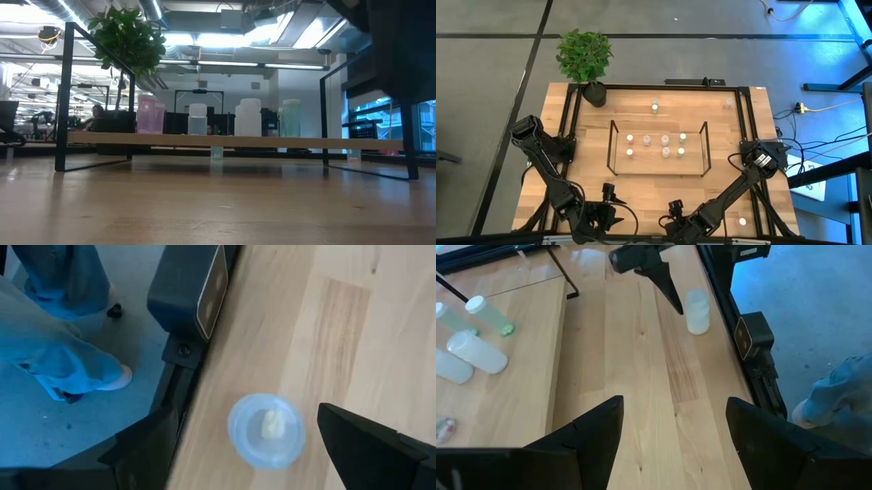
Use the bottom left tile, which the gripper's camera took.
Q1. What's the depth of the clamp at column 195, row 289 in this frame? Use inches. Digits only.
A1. 4.3

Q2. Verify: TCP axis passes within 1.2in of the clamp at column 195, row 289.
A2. No

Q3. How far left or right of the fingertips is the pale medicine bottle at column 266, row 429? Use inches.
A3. 0.2 right

